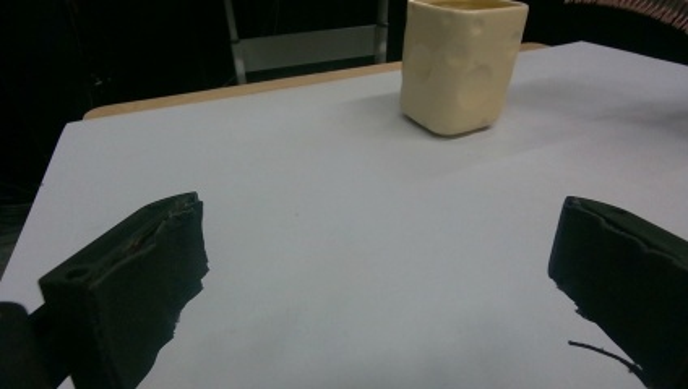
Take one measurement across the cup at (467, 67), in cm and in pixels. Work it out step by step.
Real span ≈ 9.7 cm
Edge pixels: (403, 63), (512, 70)
Span in the image = sqrt((512 - 403)^2 + (70 - 63)^2) = 109 px
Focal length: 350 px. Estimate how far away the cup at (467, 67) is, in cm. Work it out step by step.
Distance = focal length * real span / span in the image = 350 * 9.7 / 109 = 31.1 cm
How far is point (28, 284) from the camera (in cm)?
20.0
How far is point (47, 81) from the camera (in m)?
1.121
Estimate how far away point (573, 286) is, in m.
0.085
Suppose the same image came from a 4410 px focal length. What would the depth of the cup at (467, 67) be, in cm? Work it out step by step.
Distance = focal length * real span / span in the image = 4410 * 9.7 / 109 = 392.4 cm
